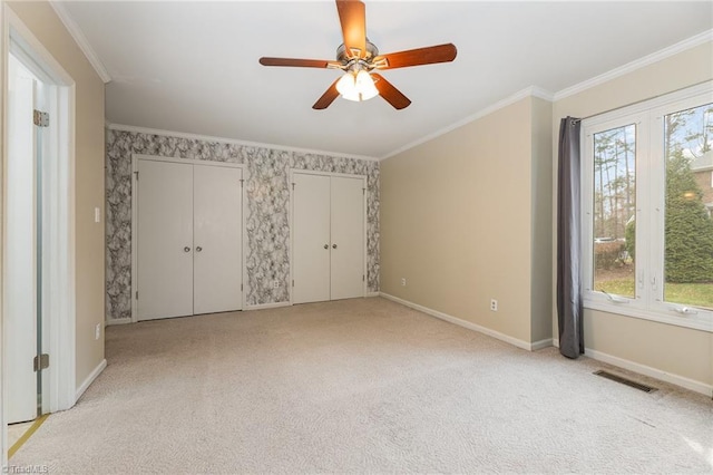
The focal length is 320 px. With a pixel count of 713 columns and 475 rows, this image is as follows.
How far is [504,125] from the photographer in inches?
127

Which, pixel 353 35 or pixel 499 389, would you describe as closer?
pixel 353 35

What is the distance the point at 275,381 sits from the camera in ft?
7.79

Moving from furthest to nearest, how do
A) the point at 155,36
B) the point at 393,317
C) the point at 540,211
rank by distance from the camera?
the point at 393,317, the point at 540,211, the point at 155,36

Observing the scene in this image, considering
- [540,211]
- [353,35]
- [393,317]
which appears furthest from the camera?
[393,317]

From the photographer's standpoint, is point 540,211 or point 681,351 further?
point 540,211

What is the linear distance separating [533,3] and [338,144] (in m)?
3.15

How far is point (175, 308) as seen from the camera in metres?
4.22

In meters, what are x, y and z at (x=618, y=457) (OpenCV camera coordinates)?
(1.30, 1.09, 1.56)

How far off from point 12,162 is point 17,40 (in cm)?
73

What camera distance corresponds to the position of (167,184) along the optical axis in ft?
13.7

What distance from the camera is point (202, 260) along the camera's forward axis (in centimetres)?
435

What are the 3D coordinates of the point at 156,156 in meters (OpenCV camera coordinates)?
(-2.61, -1.05, 4.11)

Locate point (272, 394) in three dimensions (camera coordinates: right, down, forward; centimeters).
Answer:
(-58, 109, 219)

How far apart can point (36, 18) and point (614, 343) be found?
4.47m

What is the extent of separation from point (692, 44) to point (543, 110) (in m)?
1.01

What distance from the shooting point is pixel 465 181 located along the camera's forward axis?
146 inches

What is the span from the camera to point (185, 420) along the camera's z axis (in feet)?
6.13

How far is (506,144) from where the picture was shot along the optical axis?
10.5 feet

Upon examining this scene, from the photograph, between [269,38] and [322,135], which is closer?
[269,38]

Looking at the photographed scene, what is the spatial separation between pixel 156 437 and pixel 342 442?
40.0 inches

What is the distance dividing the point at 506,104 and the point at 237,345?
3.63 metres

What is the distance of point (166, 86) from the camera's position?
2.89 m
